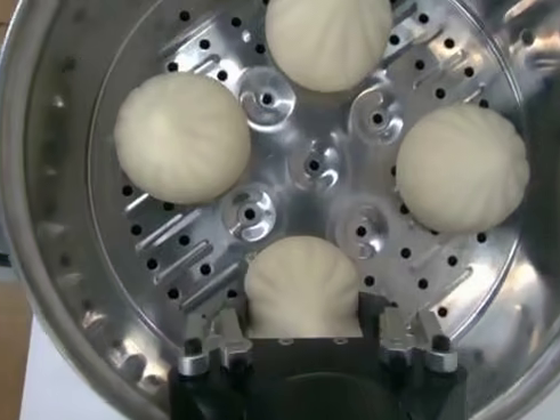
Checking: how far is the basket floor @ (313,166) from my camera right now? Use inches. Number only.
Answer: 9.3
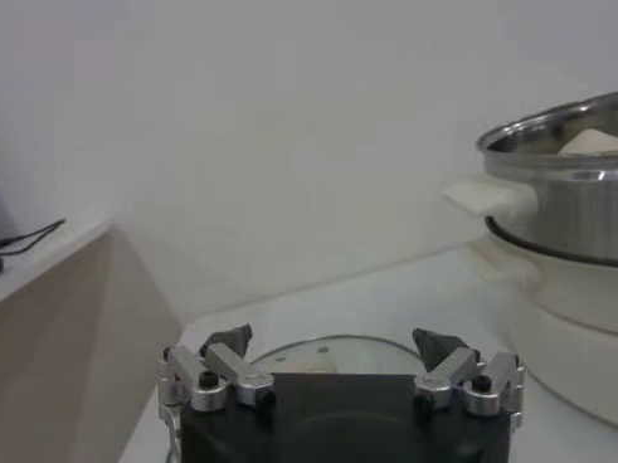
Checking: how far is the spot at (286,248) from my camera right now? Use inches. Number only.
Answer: 26.7
